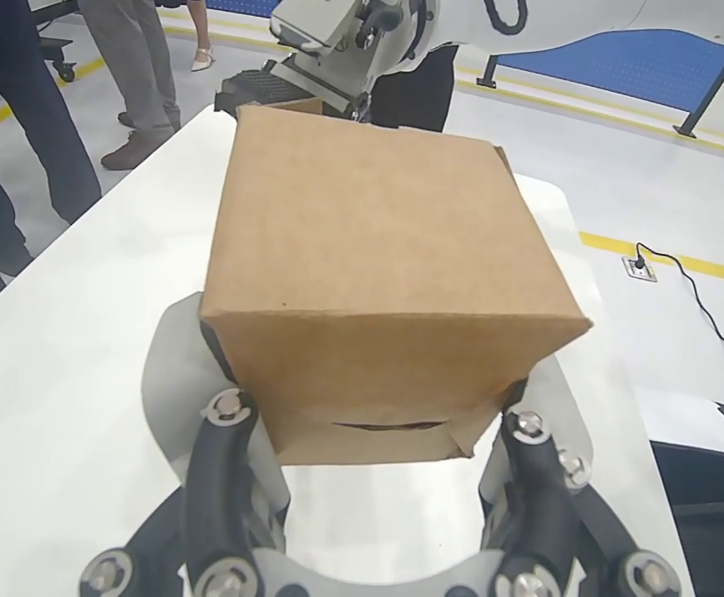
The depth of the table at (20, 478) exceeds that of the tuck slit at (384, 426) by 0.135 m.
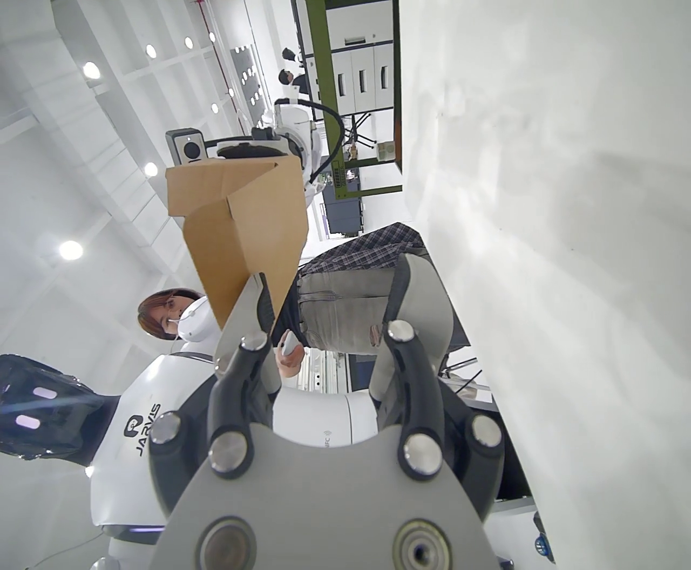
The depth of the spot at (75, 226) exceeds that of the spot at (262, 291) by 3.287 m.
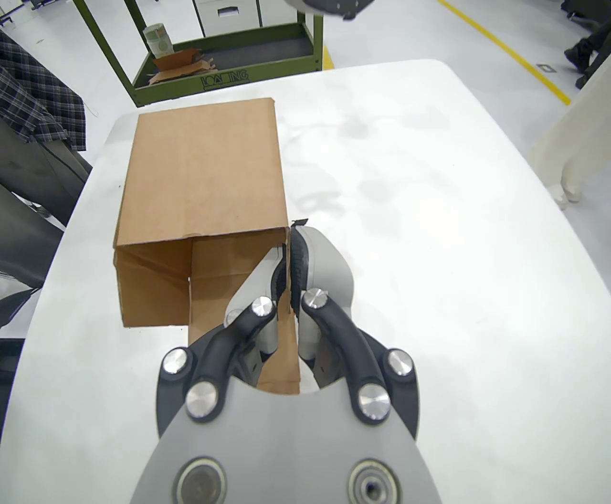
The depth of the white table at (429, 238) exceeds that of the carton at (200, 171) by 0.113 m.
